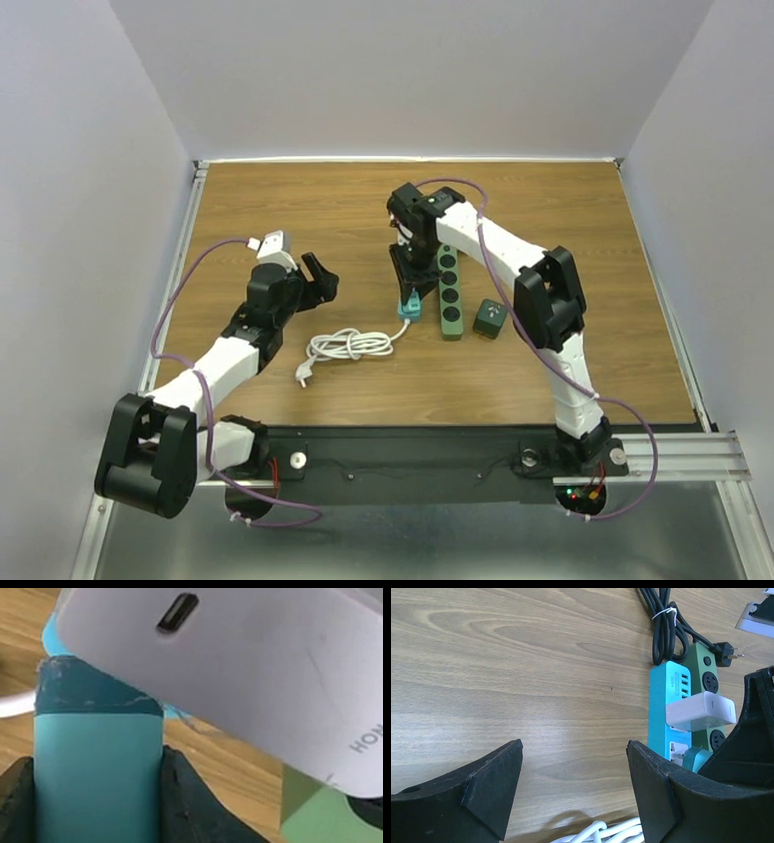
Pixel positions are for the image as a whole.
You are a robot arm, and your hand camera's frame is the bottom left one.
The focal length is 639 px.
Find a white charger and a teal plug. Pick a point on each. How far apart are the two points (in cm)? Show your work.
White charger: at (298, 598), depth ≈ 7.9 cm
Teal plug: at (99, 784), depth ≈ 12.9 cm
Gap across the image ≈ 4.1 cm
Depth gap = 12.9 - 7.9 = 5.0 cm
Straight-line distance = sqrt(gap across the image^2 + depth gap^2) = sqrt(4.1^2 + 5.0^2) = 6.5 cm
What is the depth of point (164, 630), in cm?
8.9
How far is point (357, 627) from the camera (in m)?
0.080
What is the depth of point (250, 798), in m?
0.256
